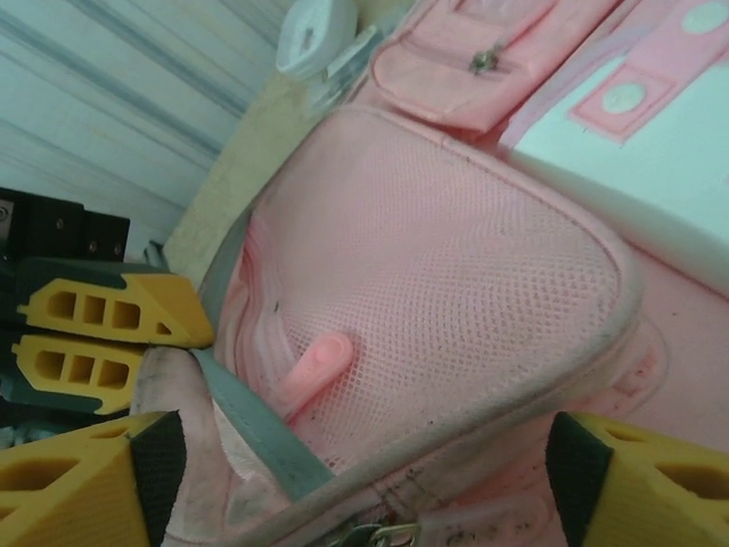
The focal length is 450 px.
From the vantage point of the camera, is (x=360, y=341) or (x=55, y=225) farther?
(x=55, y=225)

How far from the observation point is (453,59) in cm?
21.8

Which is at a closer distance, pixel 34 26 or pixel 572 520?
pixel 572 520

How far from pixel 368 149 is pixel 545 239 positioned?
0.349ft

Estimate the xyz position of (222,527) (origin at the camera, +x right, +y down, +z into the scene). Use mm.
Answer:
(-33, 60, 104)

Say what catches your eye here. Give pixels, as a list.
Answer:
- mesh pocket (456,262)

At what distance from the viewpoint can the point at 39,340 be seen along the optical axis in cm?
16.6

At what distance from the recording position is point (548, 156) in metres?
0.156

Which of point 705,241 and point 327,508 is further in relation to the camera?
point 705,241

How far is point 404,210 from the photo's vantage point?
0.175 metres

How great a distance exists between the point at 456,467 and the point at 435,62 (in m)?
0.196

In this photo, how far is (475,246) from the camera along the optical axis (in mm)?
143

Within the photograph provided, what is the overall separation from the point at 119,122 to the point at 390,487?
665 mm

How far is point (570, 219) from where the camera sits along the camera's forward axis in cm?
13.0

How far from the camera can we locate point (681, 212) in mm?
120

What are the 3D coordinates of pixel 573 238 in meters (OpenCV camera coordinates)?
(0.059, -0.009, 0.125)

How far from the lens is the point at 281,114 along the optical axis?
53.8 cm

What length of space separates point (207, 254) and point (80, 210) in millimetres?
338
